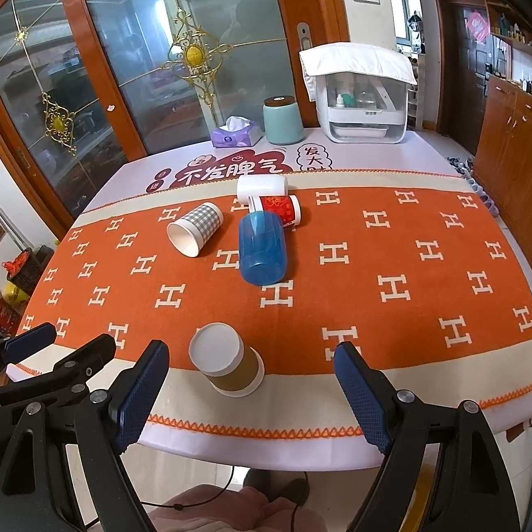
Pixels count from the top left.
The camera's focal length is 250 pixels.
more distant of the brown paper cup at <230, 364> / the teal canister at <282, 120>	teal canister
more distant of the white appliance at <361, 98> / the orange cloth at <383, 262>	white appliance
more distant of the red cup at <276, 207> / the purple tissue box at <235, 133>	purple tissue box
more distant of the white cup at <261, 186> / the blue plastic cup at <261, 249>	white cup
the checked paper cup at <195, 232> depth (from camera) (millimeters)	408
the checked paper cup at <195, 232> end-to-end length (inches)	4.3
